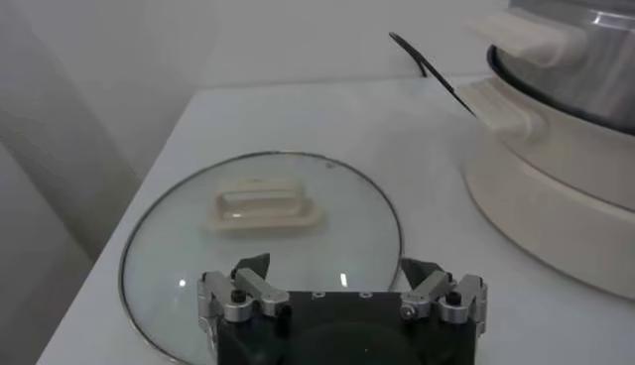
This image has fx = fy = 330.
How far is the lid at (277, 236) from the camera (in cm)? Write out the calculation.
Actual size ≈ 27.1 cm
Edges: (122, 300), (383, 193)
Size in pixels = √((383 - 122)² + (300 - 193)²) = 282 px
Depth = focal length × actual size / size in pixels = 330 × 27.1 / 282 = 31.7 cm
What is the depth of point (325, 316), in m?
0.145
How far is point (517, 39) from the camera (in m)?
0.212
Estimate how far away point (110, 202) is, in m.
0.754
